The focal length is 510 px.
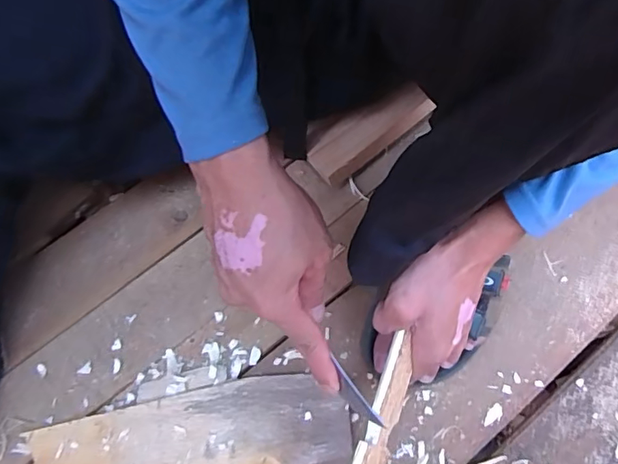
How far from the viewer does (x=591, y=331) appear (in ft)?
1.552

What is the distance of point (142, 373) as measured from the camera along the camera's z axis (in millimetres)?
543

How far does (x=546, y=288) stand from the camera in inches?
19.24

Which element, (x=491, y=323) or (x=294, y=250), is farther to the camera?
(x=491, y=323)

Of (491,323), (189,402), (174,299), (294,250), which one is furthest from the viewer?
(174,299)

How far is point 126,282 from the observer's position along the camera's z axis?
0.576 meters

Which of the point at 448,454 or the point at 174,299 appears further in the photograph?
the point at 174,299

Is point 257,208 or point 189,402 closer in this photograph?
point 257,208

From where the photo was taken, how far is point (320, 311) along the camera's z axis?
1.272 ft

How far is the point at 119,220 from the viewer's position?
1.953 ft

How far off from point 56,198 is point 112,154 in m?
0.119

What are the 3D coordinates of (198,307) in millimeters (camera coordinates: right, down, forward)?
(-109, 74, 552)

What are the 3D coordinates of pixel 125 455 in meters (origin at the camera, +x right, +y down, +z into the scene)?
(-0.157, 0.195, 0.505)

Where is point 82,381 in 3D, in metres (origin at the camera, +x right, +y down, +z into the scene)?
(-0.213, 0.141, 0.550)

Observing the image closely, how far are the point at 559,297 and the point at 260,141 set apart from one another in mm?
350

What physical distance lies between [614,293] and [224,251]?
388 mm

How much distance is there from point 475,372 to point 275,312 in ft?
0.788

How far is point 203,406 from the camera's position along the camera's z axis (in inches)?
19.73

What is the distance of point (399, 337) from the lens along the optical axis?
0.385m

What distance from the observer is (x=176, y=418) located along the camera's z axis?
1.650 feet

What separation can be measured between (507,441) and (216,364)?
28.3 cm

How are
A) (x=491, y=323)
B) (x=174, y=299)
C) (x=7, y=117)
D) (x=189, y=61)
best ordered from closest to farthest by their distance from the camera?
(x=189, y=61)
(x=7, y=117)
(x=491, y=323)
(x=174, y=299)

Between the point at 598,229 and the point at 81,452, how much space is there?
536mm
